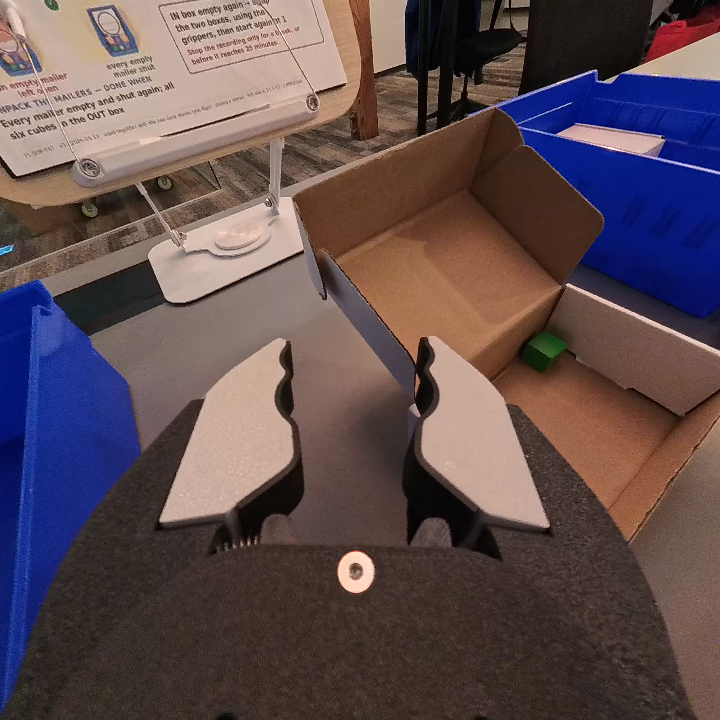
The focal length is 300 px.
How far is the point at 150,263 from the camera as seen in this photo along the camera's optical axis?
0.404 metres

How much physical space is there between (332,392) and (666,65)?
125.0 centimetres

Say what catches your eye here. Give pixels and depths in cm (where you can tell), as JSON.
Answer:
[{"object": "mailer", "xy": [639, 389], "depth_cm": 21.2}, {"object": "wooden post", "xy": [364, 70]}, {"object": "grey worktop", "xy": [218, 350], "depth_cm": 29.0}, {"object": "rounded wooden board", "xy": [341, 45], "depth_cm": 28.7}, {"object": "dark office chair", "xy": [467, 39], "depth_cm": 208.6}]

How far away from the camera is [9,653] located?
0.270 feet

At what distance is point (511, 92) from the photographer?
2.980 m

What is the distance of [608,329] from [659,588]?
0.149 meters

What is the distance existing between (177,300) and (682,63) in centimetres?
130.6

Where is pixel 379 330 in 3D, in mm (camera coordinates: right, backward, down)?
(10, -149, -14)

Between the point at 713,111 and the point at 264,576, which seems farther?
the point at 713,111

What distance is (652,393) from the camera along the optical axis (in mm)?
206

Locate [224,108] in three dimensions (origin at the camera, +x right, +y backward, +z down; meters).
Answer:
(-0.115, -0.256, -0.213)

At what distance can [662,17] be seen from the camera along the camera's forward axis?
3.332 meters

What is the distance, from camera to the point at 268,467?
0.070 metres

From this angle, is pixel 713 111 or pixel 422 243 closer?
pixel 422 243

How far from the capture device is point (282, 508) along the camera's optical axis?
0.236ft

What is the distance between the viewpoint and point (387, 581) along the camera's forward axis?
1.91 inches

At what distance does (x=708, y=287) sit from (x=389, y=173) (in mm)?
263

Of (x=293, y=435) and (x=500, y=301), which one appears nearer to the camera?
(x=293, y=435)
